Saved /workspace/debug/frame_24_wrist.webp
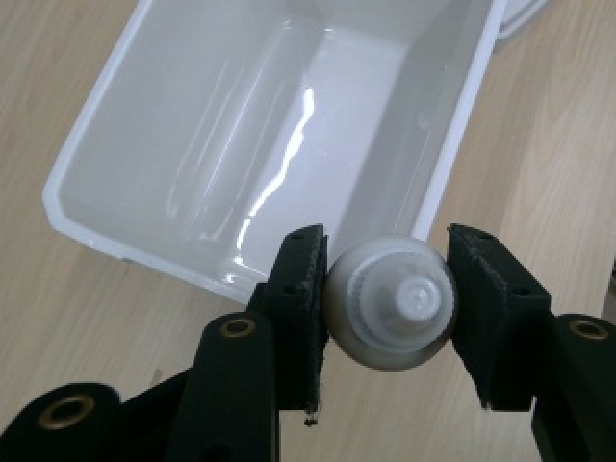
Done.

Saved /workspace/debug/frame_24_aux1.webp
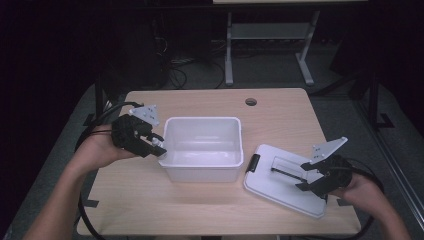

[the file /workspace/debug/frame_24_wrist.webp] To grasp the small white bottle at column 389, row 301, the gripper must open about 28 millimetres.
